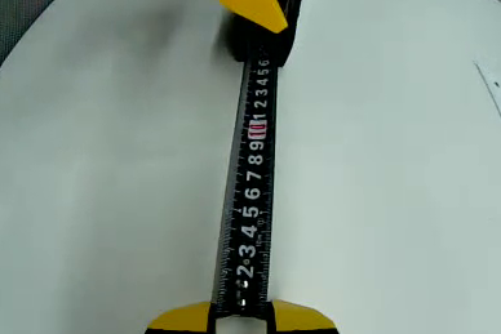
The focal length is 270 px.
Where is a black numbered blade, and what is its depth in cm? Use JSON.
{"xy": [242, 284], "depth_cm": 11.3}
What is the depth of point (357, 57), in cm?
20.3
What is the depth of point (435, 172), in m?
0.160
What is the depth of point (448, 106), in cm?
18.7
